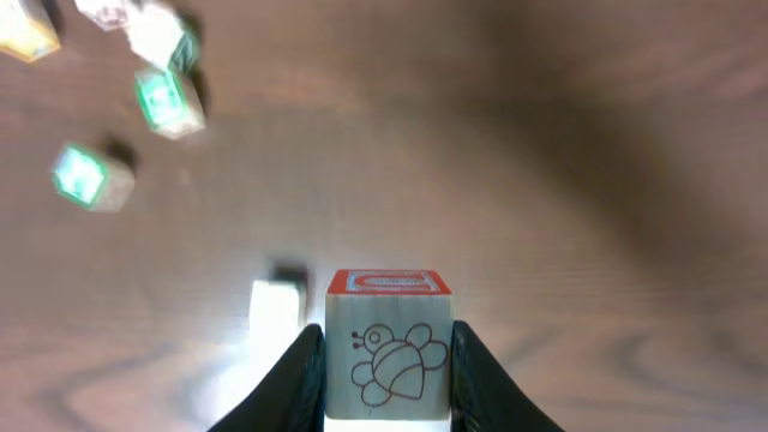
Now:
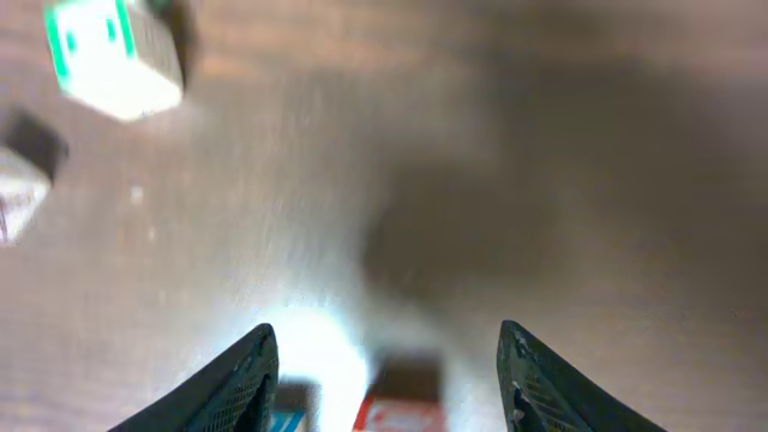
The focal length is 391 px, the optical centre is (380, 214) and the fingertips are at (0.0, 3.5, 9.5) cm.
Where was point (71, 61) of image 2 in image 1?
[154, 114]
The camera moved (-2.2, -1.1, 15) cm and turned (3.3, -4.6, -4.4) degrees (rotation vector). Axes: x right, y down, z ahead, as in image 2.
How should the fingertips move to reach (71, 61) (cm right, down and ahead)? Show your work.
Same point in image 1: (154, 114)
Lens distortion: small
With the camera's turn undone = (154, 114) rotated by (-3.3, 4.6, 4.4) degrees = (204, 126)
Shift in x = 204 - 71 = 133 px
Pixels from centre = 204 - 380 = -176 px
Depth = (focal length * move right - pixels from centre * move ahead) / shift = (391 * (-2.2) - (-176) * 15) / 133 = (-860.2 - (-2640)) / 133 = 1779.8 / 133 = 13.4 cm
Right of the camera = (x - centre x) * depth / focal length = (71 - 380) * 13.4 / 391 = -10.6 cm
Down from the camera = (y - centre y) * depth / focal length = (61 - 214) * 13.4 / 391 = -5.2 cm
Offset = (right, down, depth) - fingertips = (-10.6, -5.2, 13.4) - (0.0, 3.5, 9.5) = (-10.6, -8.7, 3.9) cm
Is that point where the fingertips would close? no
